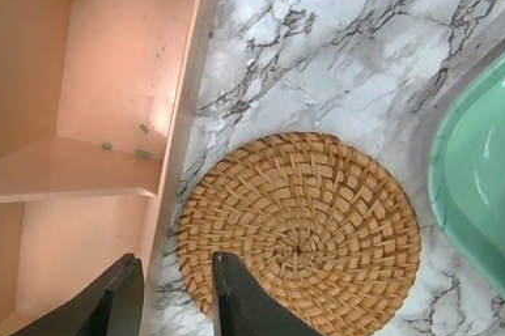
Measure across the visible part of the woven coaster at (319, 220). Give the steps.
True size ≈ 10.4 cm
Edges: (186, 204), (418, 260)
Size in the image = √((418 − 186)² + (260 − 204)²) = 239 px
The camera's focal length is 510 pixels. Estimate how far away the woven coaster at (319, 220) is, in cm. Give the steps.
Distance = focal length × true size ÷ size in the image = 510 × 10.4 ÷ 239 = 22.2 cm
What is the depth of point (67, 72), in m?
0.225
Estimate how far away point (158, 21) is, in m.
0.213
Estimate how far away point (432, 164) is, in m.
0.196
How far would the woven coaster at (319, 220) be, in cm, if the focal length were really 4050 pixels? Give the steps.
Distance = focal length × true size ÷ size in the image = 4050 × 10.4 ÷ 239 = 176.2 cm
